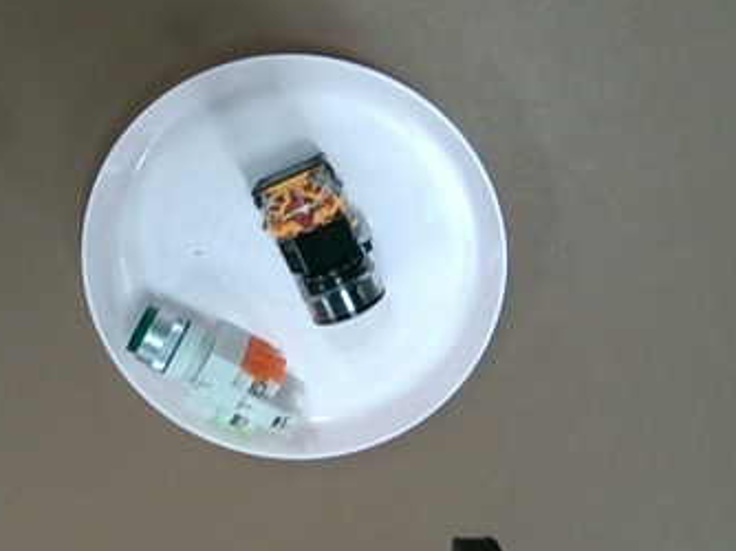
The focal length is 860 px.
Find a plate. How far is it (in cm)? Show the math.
Location: (175, 239)
Opposite edges: (82, 257), (505, 257)
Span in pixels = 505 - 82 = 423 px
Real span ≈ 18.5 cm
Distance = focal length * real span / span in pixels = 860 * 18.5 / 423 = 37.6 cm
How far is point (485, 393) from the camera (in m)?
0.40
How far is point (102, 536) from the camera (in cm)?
44.0
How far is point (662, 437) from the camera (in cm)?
39.5
